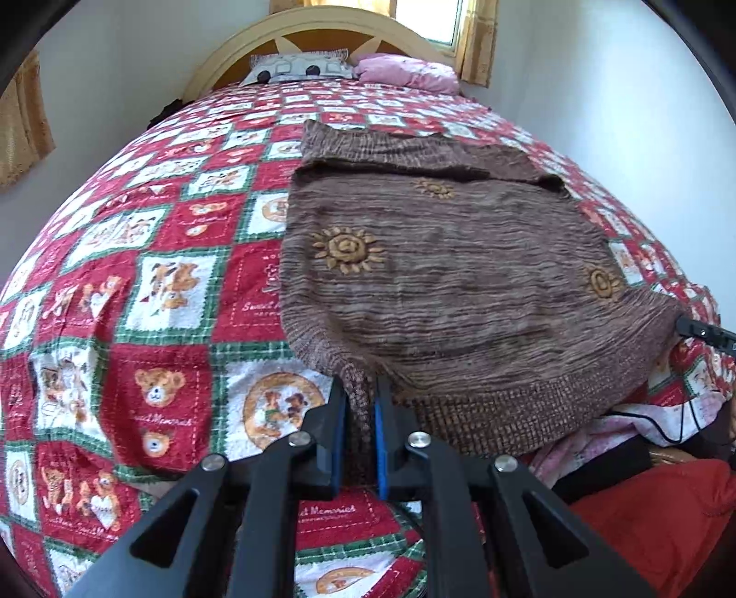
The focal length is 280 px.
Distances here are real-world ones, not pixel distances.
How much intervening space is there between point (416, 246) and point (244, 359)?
0.157m

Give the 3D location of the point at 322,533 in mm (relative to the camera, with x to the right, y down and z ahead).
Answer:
(-22, 133, 131)

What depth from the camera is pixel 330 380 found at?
162 mm

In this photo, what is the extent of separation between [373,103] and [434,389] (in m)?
0.822

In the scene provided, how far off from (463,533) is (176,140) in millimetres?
716

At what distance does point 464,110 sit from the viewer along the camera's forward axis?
2.683 ft

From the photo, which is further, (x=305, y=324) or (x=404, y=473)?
(x=305, y=324)

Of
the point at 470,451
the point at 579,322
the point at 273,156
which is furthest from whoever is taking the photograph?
the point at 273,156

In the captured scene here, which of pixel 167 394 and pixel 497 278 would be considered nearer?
pixel 167 394

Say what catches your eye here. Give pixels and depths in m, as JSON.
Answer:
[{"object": "brown knit sweater", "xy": [441, 285], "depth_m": 0.201}]

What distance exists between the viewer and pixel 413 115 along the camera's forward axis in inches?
23.65

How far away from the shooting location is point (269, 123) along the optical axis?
444mm

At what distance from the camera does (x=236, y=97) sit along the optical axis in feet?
2.566

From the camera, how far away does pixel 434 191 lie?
0.948 ft

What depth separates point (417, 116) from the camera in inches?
23.35

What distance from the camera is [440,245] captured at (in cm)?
22.8

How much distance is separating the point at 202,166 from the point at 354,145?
228mm

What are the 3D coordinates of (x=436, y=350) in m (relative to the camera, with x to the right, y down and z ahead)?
(0.048, 0.023, 0.171)
